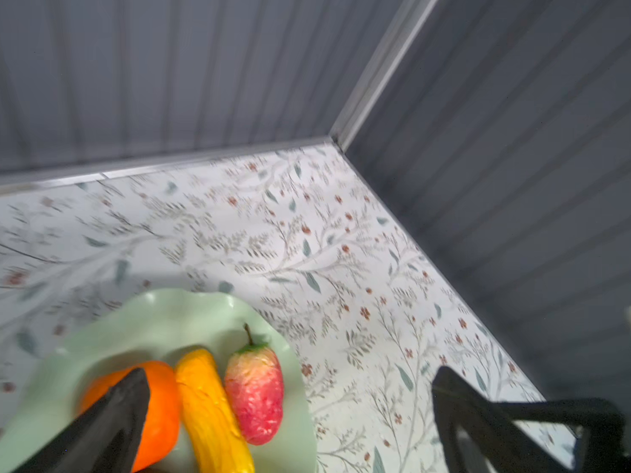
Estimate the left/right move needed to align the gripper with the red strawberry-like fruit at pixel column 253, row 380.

left: 2.8 centimeters

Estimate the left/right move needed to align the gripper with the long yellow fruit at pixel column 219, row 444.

left: 5.6 centimeters

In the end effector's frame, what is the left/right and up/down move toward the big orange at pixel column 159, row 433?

left: 9.5 centimeters / down: 14.0 centimeters

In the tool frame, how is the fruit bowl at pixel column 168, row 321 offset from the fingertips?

left: 11.3 centimeters / down: 11.6 centimeters / forward: 14.3 centimeters

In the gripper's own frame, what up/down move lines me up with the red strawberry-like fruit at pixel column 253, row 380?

down: 13.3 centimeters

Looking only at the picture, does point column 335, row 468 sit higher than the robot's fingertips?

no

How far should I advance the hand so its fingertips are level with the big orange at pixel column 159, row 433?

about 6.3 centimeters

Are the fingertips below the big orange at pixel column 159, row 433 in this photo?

no

